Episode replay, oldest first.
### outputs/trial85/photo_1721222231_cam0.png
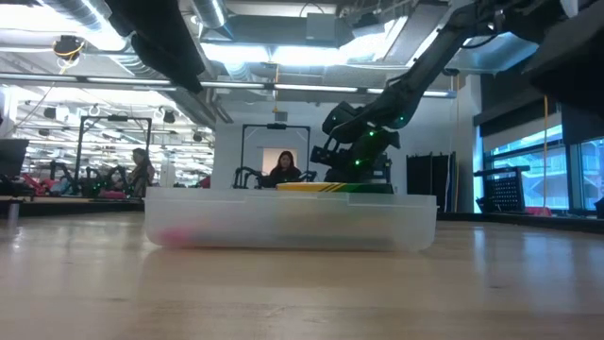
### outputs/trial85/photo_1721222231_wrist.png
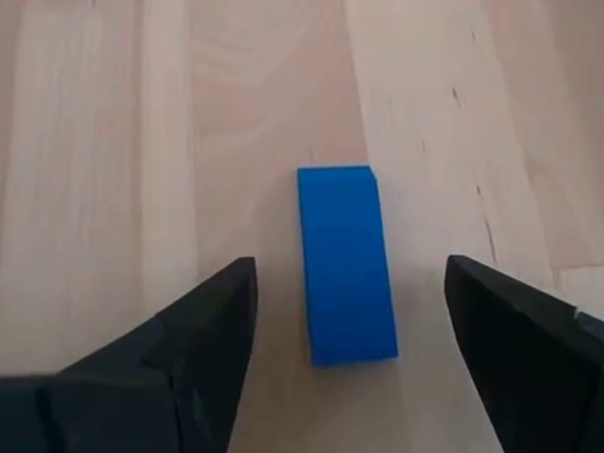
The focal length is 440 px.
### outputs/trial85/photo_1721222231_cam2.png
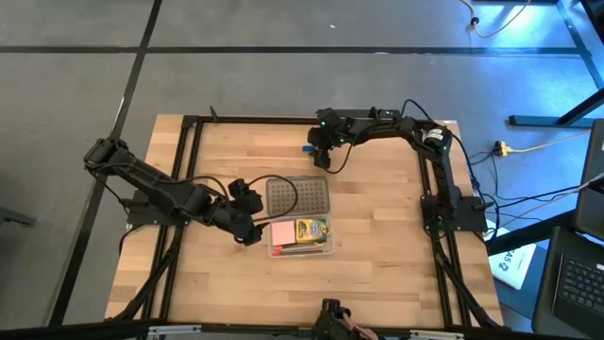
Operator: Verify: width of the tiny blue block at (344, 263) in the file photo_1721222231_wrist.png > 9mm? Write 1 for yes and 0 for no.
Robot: 1
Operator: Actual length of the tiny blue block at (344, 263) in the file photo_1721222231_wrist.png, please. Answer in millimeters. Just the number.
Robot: 51
